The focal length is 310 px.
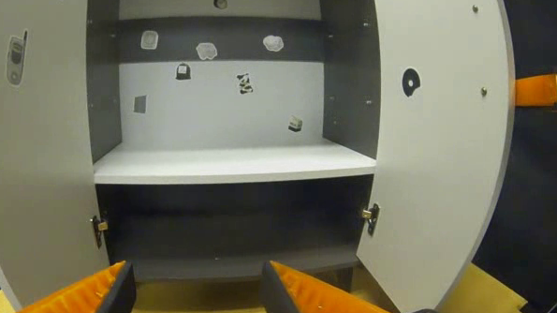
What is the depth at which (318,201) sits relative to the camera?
2.489ft

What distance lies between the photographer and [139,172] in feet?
1.31

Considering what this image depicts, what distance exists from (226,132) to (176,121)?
12.1 cm

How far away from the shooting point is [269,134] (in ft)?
2.38

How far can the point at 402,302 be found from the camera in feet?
1.24

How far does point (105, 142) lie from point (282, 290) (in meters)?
0.51

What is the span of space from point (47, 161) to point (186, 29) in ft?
1.65

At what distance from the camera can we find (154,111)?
633 mm

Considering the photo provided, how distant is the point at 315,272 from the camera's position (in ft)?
1.64

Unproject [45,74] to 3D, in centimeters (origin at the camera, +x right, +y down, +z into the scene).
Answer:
(-22.8, -9.3, 22.1)

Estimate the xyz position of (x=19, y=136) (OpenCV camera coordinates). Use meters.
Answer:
(-0.216, -0.016, 0.183)

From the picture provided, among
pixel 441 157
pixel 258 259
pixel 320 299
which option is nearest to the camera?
pixel 320 299

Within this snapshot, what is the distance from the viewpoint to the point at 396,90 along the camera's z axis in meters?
0.42

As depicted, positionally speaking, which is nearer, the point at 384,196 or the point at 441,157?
the point at 441,157

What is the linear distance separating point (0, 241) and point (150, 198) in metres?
0.51

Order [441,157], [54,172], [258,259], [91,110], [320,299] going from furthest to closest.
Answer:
1. [258,259]
2. [91,110]
3. [441,157]
4. [54,172]
5. [320,299]

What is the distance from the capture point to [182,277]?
0.43 m

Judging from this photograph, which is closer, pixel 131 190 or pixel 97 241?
pixel 97 241

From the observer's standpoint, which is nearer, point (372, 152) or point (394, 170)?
point (394, 170)

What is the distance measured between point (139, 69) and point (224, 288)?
58.5 cm

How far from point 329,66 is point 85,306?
0.70 m

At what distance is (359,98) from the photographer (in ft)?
1.86

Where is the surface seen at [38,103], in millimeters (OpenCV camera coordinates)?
(-225, -56, 213)
